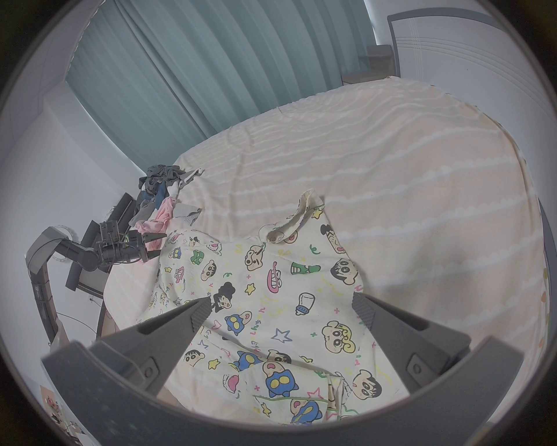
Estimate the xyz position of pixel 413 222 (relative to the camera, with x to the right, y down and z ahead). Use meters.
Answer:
(0.210, -0.001, 0.185)

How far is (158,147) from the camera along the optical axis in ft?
4.90

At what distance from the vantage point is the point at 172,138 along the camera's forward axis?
138.8 centimetres

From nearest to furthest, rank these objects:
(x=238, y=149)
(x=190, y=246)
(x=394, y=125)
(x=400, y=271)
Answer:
(x=400, y=271) → (x=394, y=125) → (x=190, y=246) → (x=238, y=149)

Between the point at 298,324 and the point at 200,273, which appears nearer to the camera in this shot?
the point at 298,324

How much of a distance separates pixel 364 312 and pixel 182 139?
2033mm

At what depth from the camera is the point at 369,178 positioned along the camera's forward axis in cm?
27.2

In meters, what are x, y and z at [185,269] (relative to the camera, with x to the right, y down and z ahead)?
(-0.239, 0.118, 0.343)

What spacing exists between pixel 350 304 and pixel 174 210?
0.67m

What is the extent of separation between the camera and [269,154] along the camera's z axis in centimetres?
50.6

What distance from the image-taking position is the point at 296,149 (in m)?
0.46

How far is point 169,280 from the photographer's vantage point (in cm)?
33.9

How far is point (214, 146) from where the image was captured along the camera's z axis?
34.74 inches

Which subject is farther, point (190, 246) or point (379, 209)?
point (190, 246)

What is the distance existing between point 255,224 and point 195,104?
156.5cm

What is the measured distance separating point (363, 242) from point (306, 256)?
0.314ft

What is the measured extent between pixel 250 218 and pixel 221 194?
0.18 metres

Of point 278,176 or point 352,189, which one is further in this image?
point 278,176

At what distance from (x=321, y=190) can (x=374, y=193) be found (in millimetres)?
110

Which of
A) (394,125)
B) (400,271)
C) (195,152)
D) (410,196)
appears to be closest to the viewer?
(400,271)

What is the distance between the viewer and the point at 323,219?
0.848 ft

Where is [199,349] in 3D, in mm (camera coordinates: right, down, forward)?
(-144, 232, 207)

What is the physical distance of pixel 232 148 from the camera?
2.320 feet
